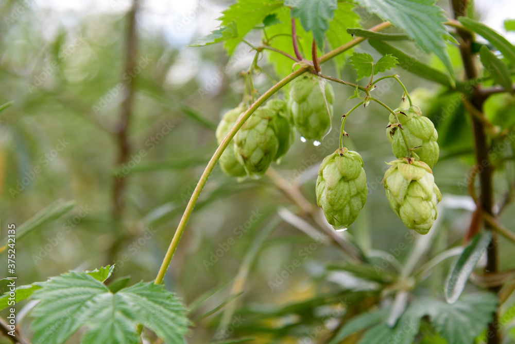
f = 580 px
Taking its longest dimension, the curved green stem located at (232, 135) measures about 5 inches.
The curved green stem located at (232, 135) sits 9 inches from the camera.
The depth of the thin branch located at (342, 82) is 9 inches.
